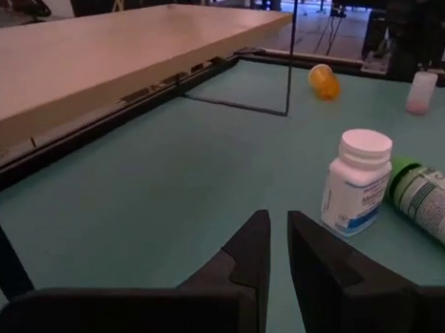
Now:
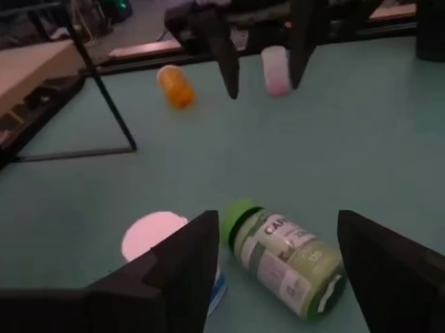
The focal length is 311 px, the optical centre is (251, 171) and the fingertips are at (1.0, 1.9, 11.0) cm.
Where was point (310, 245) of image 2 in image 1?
out of view
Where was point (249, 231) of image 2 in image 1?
[419, 174]
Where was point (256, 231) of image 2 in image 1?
[425, 175]
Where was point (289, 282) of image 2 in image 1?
out of view
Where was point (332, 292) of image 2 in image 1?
out of view
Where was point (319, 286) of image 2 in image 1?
out of view
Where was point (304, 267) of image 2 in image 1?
out of view
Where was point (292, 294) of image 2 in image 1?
out of view
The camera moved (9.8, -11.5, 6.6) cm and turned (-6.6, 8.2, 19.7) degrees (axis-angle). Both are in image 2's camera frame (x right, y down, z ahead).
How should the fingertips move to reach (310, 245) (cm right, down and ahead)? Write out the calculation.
Match in image 1: out of view, so can't triangulate
Depth by eye ≈ 20.1 cm
Right of the camera = (x − centre x) × depth / focal length = (310 − 251) × 20.1 / 311 = 3.8 cm
Down from the camera = (y − centre y) × depth / focal length = (245 − 171) × 20.1 / 311 = 4.8 cm
From the fingertips = (right, down, depth) − fingertips = (3.8, 4.8, 20.1) − (1.0, 1.9, 11.0) = (2.8, 2.9, 9.1) cm
Between the fingers? no
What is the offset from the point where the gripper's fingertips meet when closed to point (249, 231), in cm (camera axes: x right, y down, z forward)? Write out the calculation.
Match in image 1: (419, 174)
Lens distortion: small
With the camera's turn undone = (419, 174) rotated by (6.6, -8.2, -19.7) degrees = (354, 93)
Shift in y = 93 − 231 = -138 px
Pixels from centre = 93 − 171 = -78 px
Depth = (focal length × move down − pixels from centre × move ahead) / shift = (311 × (-11.5) − (-78) × 6.6) / (-138) = (-3576.5 − (-514.8)) / (-138) = -3061.7 / (-138) = 22.2 cm
Right of the camera = (x − centre x) × depth / focal length = (249 − 251) × 22.2 / 311 = -0.1 cm
Down from the camera = (y − centre y) × depth / focal length = (231 − 171) × 22.2 / 311 = 4.3 cm
From the fingertips = (right, down, depth) − fingertips = (-0.1, 4.3, 22.2) − (1.0, 1.9, 11.0) = (-1.1, 2.4, 11.2) cm
Between the fingers? no
